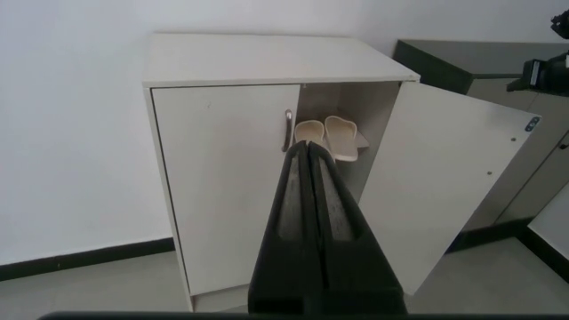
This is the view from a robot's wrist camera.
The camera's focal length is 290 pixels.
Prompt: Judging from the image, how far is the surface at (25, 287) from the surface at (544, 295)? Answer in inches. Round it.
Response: About 72in

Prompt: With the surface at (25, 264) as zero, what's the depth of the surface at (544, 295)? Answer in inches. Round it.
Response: About 11in

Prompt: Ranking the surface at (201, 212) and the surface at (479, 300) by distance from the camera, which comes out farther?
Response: The surface at (479, 300)

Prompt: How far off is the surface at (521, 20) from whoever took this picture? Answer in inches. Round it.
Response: About 34in

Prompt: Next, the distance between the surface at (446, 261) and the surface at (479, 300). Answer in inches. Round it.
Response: About 6in

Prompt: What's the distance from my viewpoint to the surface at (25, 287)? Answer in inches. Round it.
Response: About 34in

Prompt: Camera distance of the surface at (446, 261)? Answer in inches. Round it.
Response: About 45in

